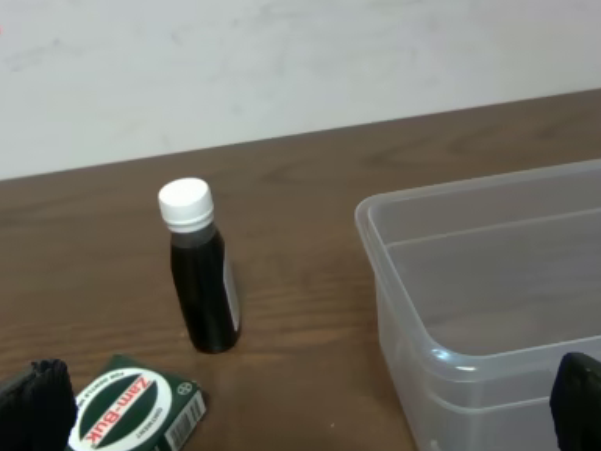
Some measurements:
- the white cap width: 0.030 m
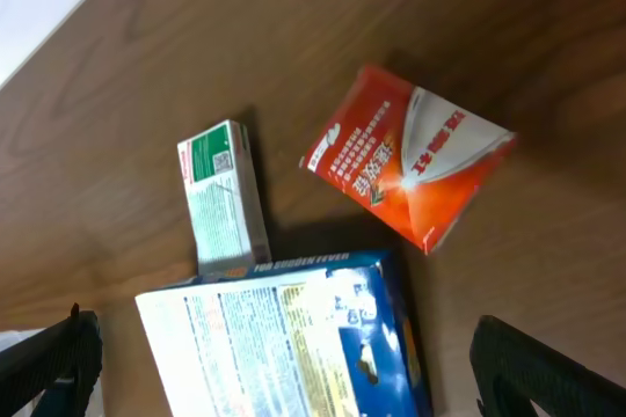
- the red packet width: 0.083 m
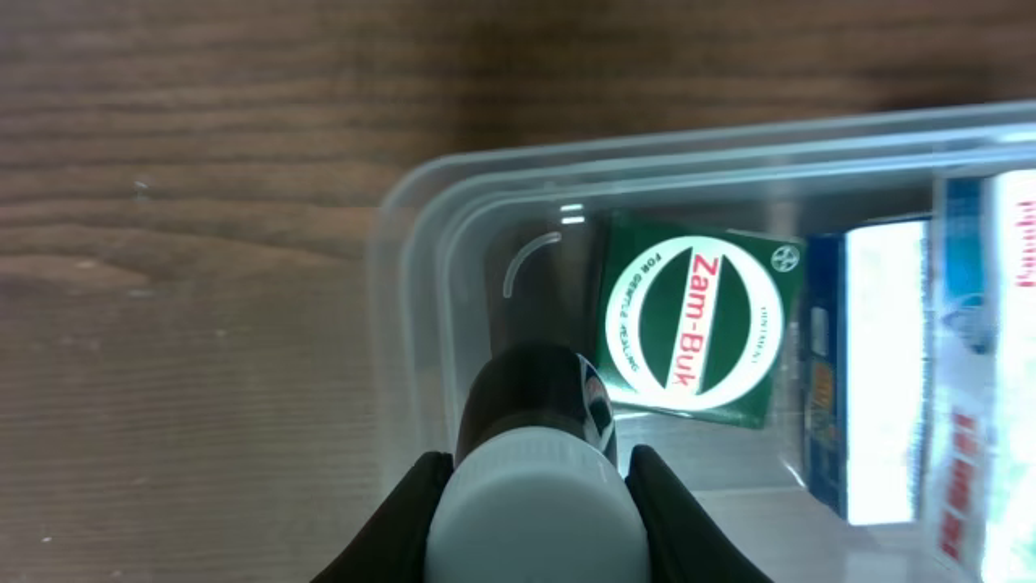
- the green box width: 0.059 m
